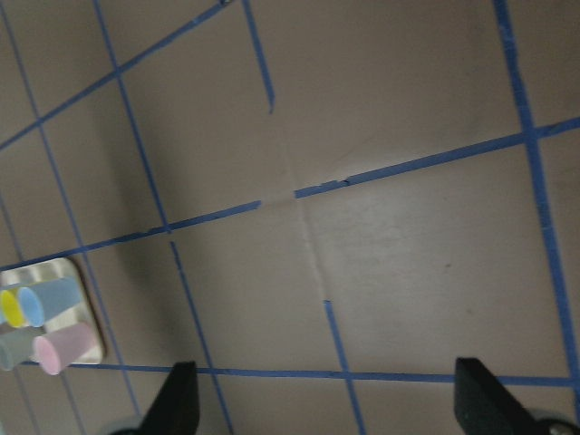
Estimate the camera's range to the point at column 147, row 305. 28.2 in
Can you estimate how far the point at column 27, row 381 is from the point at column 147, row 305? 22.9 in
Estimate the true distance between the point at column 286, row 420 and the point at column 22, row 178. 26.5 in
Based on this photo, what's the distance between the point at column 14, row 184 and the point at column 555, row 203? 36.4 in
